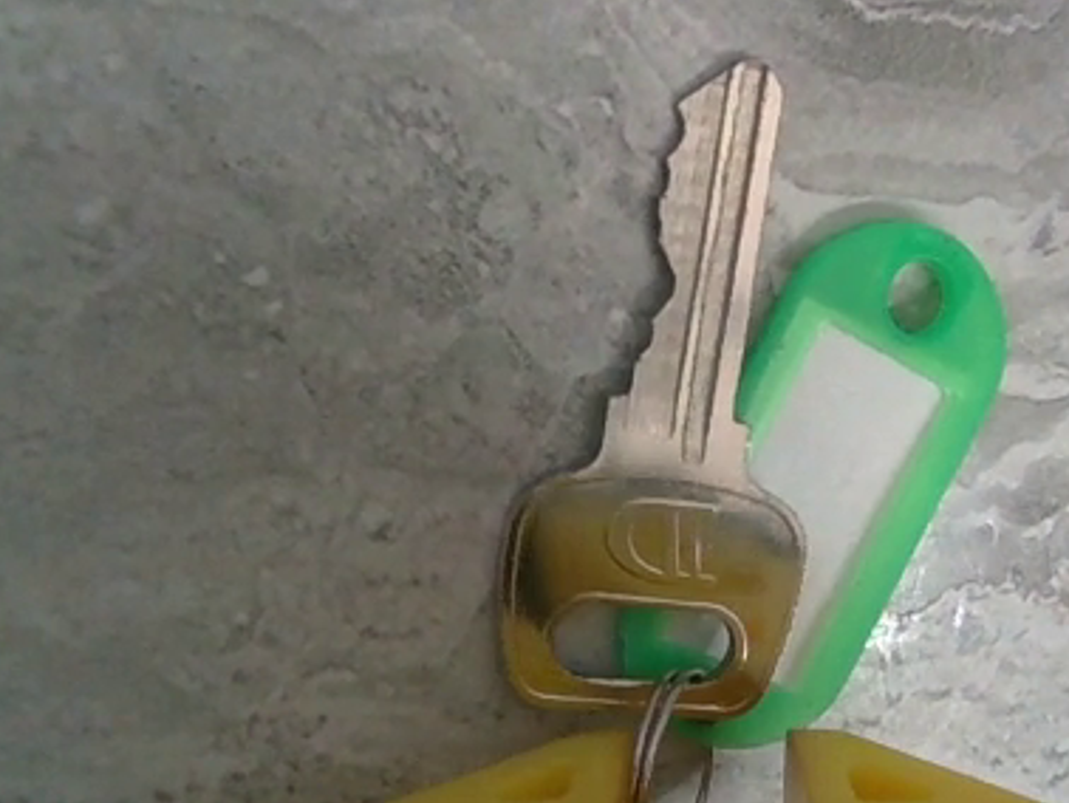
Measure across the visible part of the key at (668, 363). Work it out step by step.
Physical span: about 4.9 cm
Edges: (642, 701), (689, 95)
Span in pixels = sqrt((689 - 642)^2 + (701 - 95)^2) = 608 px
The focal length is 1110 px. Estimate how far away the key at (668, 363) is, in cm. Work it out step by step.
Depth = focal length * physical span / span in pixels = 1110 * 4.9 / 608 = 8.9 cm
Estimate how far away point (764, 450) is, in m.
0.094
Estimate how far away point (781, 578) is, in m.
0.095
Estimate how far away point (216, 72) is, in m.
0.072
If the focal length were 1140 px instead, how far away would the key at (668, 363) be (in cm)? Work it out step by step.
Depth = focal length * physical span / span in pixels = 1140 * 4.9 / 608 = 9.2 cm
